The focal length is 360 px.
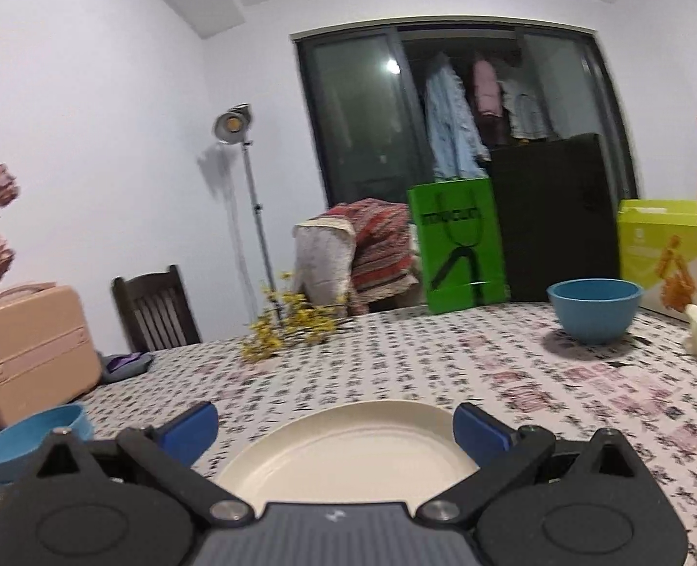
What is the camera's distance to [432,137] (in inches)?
109.18

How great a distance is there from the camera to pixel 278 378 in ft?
1.815

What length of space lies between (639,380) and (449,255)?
490mm

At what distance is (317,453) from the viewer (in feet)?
0.958

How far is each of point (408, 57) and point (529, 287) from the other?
2688 mm

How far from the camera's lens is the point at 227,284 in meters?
1.998

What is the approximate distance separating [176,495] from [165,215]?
1.609 meters

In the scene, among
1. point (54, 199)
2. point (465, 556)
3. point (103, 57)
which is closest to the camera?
point (465, 556)

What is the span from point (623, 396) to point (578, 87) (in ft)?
9.426

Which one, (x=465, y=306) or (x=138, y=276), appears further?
(x=138, y=276)

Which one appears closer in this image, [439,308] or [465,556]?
[465,556]

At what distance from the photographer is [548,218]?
2.148ft

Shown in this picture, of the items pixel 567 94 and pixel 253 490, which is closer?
pixel 253 490

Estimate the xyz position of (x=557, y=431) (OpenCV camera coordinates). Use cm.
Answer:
(19.5, 13.2, 27.2)

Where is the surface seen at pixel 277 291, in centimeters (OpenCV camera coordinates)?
(-41.0, 4.7, 207.3)

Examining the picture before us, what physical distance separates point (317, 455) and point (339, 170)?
2.145 meters

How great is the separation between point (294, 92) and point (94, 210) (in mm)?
1568

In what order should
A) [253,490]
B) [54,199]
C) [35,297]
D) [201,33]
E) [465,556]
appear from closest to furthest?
[465,556] < [253,490] < [35,297] < [54,199] < [201,33]

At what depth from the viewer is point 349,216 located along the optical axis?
1.335 metres

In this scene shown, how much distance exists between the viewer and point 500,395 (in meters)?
0.367

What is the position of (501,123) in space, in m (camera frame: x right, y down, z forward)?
(1.366, -1.450, 2.797)

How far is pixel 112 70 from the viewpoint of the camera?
105.7cm

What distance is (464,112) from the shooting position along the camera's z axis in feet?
8.593
